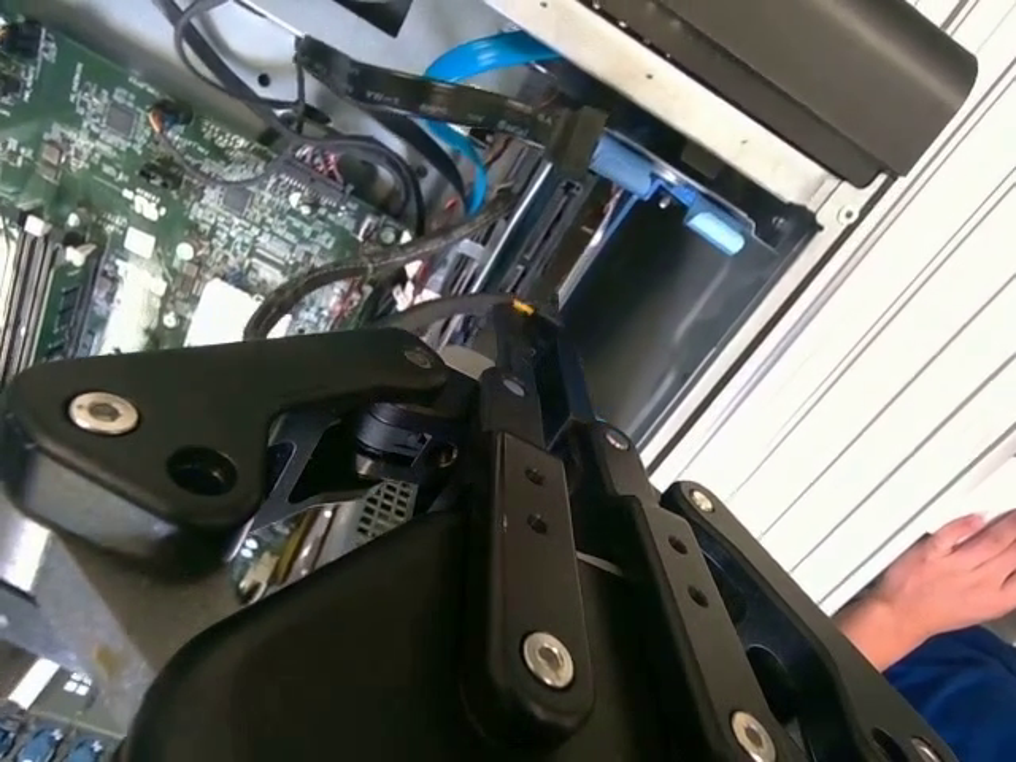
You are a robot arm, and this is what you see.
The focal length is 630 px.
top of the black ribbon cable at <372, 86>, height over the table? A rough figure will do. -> 19 cm
